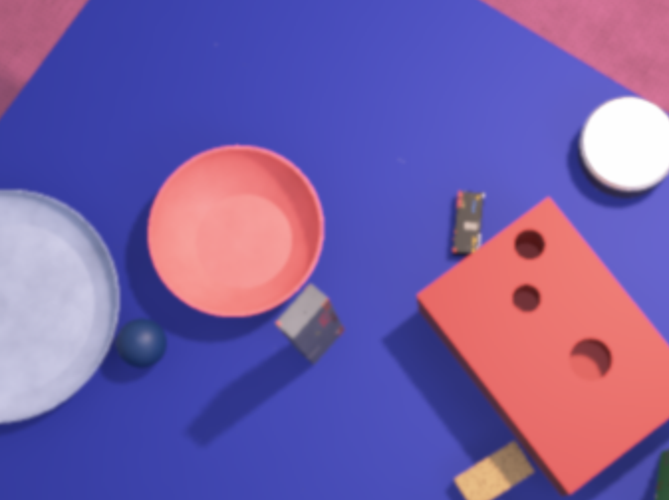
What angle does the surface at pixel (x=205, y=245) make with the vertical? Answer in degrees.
88°
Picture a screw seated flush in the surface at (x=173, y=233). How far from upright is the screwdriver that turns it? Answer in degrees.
48°
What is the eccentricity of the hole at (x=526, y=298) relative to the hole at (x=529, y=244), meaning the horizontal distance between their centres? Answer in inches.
1.8 in
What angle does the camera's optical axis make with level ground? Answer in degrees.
76°
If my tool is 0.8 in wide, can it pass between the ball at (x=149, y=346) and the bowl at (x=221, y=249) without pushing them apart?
yes
